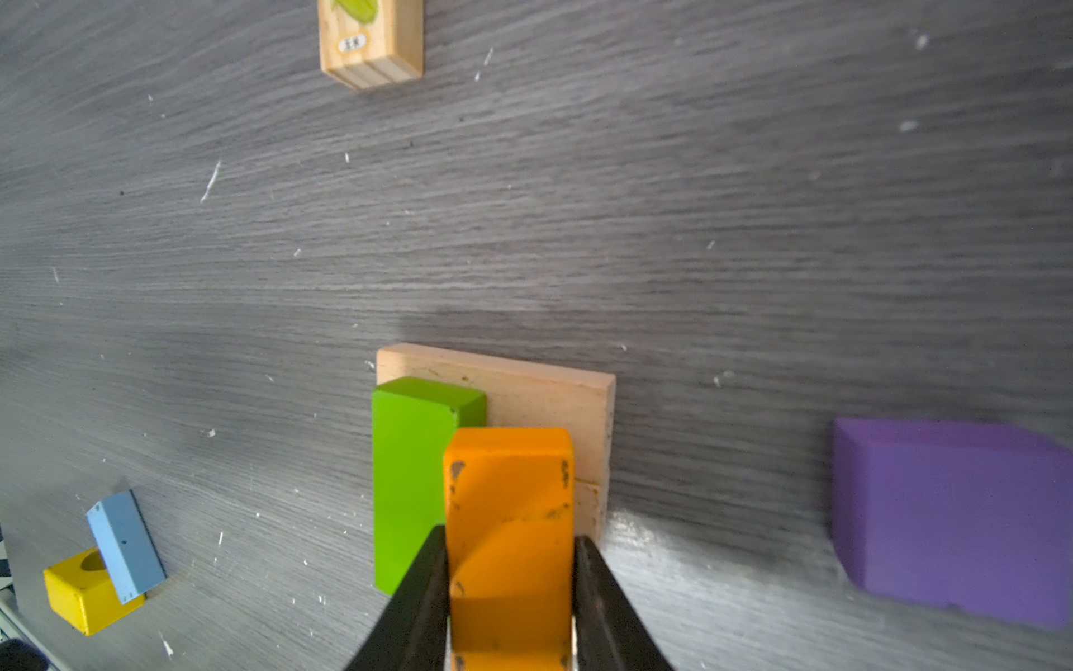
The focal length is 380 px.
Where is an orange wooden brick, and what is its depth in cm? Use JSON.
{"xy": [508, 469], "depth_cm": 8.1}
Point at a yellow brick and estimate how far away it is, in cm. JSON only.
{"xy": [80, 588], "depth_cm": 23.3}
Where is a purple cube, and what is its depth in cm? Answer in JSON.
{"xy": [952, 497], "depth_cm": 7.0}
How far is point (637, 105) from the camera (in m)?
0.095
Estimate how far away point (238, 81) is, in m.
0.153
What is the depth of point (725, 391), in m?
0.096
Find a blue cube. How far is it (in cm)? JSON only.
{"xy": [132, 562], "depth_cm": 23.3}
